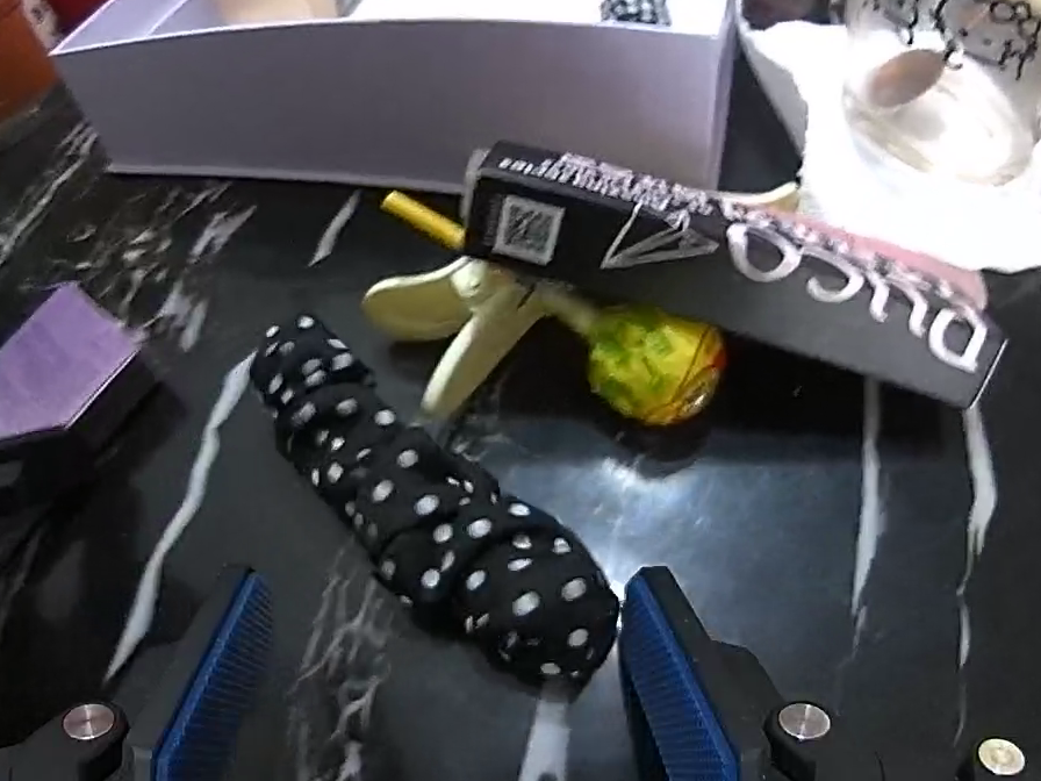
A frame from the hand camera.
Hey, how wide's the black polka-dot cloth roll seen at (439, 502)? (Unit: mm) 31
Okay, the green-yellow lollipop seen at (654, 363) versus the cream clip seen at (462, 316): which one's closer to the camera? green-yellow lollipop
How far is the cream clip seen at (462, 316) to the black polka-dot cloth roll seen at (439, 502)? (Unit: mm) 48
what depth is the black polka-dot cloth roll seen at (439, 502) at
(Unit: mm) 135
